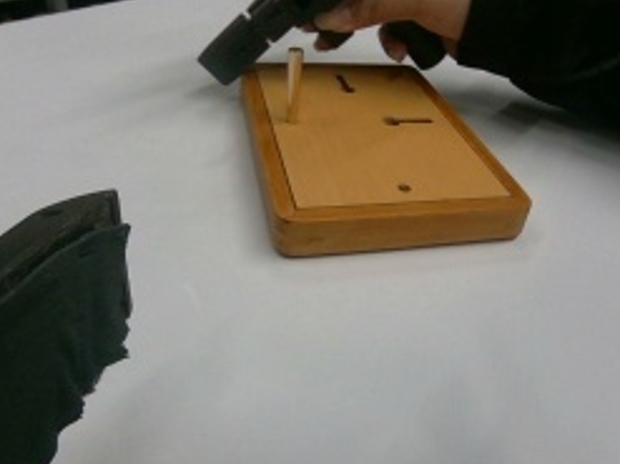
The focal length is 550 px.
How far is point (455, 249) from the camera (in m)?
0.251
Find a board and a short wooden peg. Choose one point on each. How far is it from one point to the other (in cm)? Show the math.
Board: pixel (385, 161), depth ≈ 26.8 cm
Short wooden peg: pixel (294, 84), depth ≈ 28.6 cm
Gap in the image plane ≈ 6.2 cm
Depth gap = 28.6 - 26.8 = 1.8 cm
Distance = √(gap in the image plane² + depth gap²) = √(6.2² + 1.8²) = 6.5 cm
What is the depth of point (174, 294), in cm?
21.1
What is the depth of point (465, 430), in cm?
17.4
